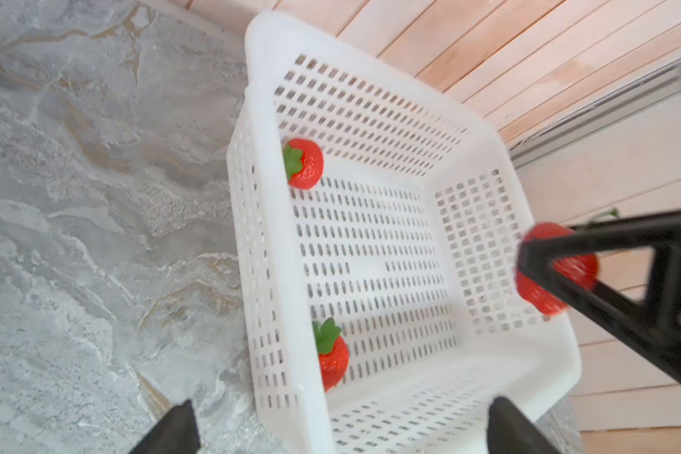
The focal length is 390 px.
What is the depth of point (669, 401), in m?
0.561
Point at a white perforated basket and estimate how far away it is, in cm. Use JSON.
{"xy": [387, 249], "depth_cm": 39.6}
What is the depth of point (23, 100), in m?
0.225
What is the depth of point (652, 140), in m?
0.613
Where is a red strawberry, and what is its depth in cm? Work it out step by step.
Position in the image: (302, 157)
Opposite edges: (303, 139), (303, 189)
Apparent size = 189 - 139 = 50 px
Actual size ≈ 3.8 cm
Distance from the camera = focal length · actual size / apparent size = 390 · 3.8 / 50 = 29.6 cm
